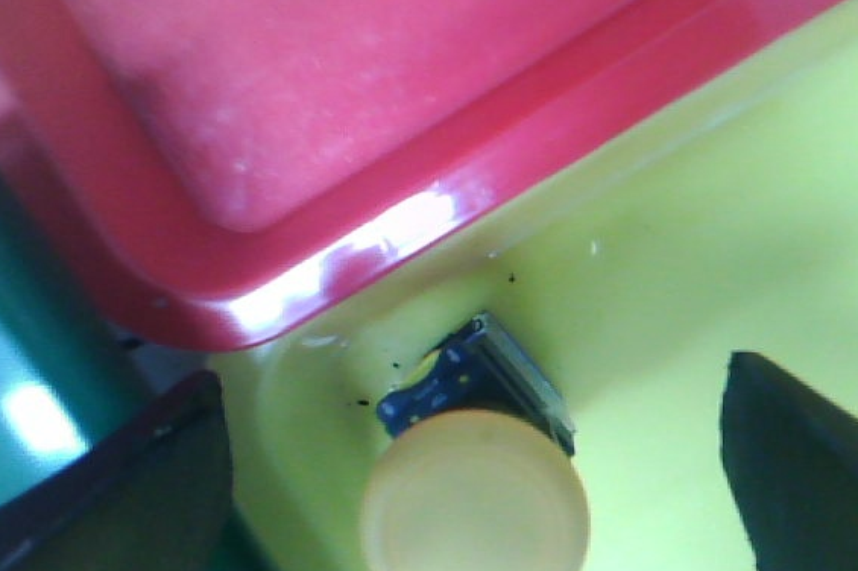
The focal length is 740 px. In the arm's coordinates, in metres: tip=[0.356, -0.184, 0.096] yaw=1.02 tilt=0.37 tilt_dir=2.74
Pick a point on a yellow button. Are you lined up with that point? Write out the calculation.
Yellow button: at (476, 500)
Going straight down, the gripper lands at: (482, 417)
Gap right in the picture ≈ -0.002 m
Gap up in the picture ≈ -0.013 m
Picture right, in the arm's axes = (cos(yaw), sin(yaw)) = (cos(1.02), sin(1.02)) = (0.523, 0.852)
Picture up, in the arm's axes = (-sin(yaw), cos(yaw)) = (-0.852, 0.523)
Move = gap right × picture right + gap up × picture up = -0.002 × (0.523, 0.852) + (-0.013) × (-0.852, 0.523) = (0.010, -0.009) m
New position = tip + move = (0.356, -0.184) + (0.010, -0.009) = (0.366, -0.193) m
Length of the move = √(0.010² + (-0.009)²) = 0.013 m
Lined up (within 0.02 m)? 0.013 < 0.02, so yes
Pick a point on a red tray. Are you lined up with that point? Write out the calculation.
Red tray: at (368, 40)
Going straight down, the gripper lands at: (482, 417)
Gap right in the picture ≈ -0.029 m
Gap up in the picture ≈ 0.077 m
Picture right, in the arm's axes = (cos(yaw), sin(yaw)) = (cos(1.02), sin(1.02)) = (0.523, 0.852)
Picture up, in the arm's axes = (-sin(yaw), cos(yaw)) = (-0.852, 0.523)
Move = gap right × picture right + gap up × picture up = -0.029 × (0.523, 0.852) + 0.077 × (-0.852, 0.523) = (-0.081, 0.016) m
New position = tip + move = (0.356, -0.184) + (-0.081, 0.016) = (0.275, -0.168) m
Length of the move = √((-0.081)² + 0.016²) = 0.083 m
Lined up (within 0.02 m)? 0.083 ≥ 0.02, so no
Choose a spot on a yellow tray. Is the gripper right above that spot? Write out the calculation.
Yellow tray: at (776, 252)
Going straight down, the gripper lands at: (482, 417)
Gap right in the picture ≈ 0.072 m
Gap up in the picture ≈ 0.022 m
Picture right, in the arm's axes = (cos(yaw), sin(yaw)) = (cos(1.02), sin(1.02)) = (0.523, 0.852)
Picture up, in the arm's axes = (-sin(yaw), cos(yaw)) = (-0.852, 0.523)
Move = gap right × picture right + gap up × picture up = 0.072 × (0.523, 0.852) + 0.022 × (-0.852, 0.523) = (0.019, 0.073) m
New position = tip + move = (0.356, -0.184) + (0.019, 0.073) = (0.375, -0.111) m
Length of the move = √(0.019² + 0.073²) = 0.075 m
Lined up (within 0.02 m)? 0.075 ≥ 0.02, so no
